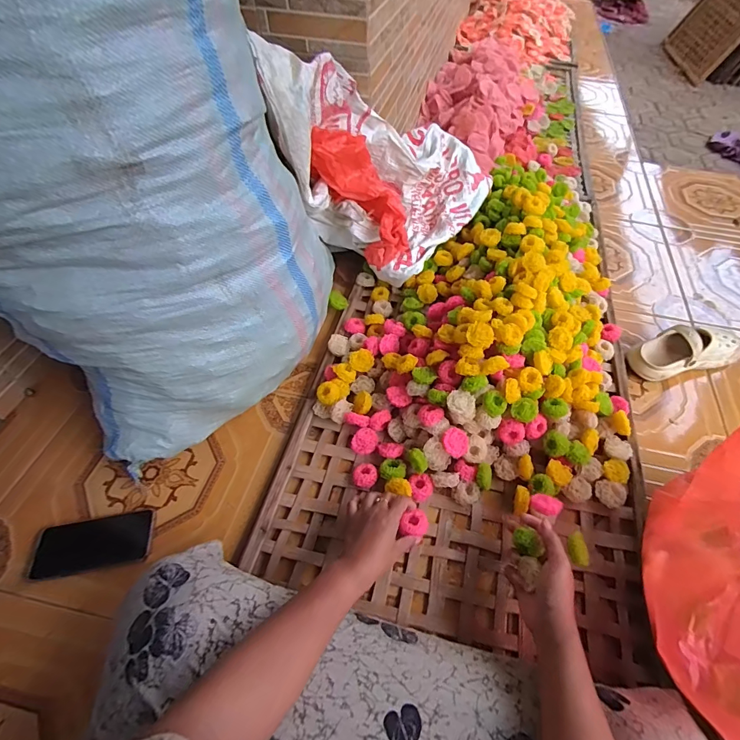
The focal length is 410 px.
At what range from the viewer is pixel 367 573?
1.711 feet

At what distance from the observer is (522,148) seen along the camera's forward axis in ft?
4.40

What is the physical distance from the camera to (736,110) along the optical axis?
75.23 inches

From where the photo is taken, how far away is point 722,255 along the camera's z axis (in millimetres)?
1058

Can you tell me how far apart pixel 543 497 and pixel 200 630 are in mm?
457

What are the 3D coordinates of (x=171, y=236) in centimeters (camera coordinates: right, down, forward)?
(-22.6, -15.6, 49.4)

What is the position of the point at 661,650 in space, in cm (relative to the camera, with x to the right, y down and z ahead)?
(31.4, 30.0, 41.6)

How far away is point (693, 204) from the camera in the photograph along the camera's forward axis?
1220 millimetres

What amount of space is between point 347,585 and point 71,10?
606 millimetres

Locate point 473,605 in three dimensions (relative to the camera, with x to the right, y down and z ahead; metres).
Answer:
(0.150, 0.331, 0.573)

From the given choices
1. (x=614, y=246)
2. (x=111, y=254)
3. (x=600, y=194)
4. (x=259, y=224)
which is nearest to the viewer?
(x=111, y=254)

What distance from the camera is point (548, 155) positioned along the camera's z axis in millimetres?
1357

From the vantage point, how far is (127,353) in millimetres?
587

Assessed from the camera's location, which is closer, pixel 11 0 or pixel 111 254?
pixel 11 0

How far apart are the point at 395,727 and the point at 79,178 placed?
2.045ft

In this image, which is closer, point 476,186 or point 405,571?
point 405,571

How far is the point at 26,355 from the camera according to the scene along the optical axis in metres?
0.81

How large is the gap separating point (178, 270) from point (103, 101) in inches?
7.13

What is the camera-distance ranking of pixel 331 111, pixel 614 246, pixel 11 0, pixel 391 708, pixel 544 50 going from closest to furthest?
pixel 11 0
pixel 391 708
pixel 331 111
pixel 614 246
pixel 544 50

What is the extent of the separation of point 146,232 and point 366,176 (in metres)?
0.54

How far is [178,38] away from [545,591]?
0.72 metres

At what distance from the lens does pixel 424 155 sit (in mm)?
926

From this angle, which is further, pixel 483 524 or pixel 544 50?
pixel 544 50
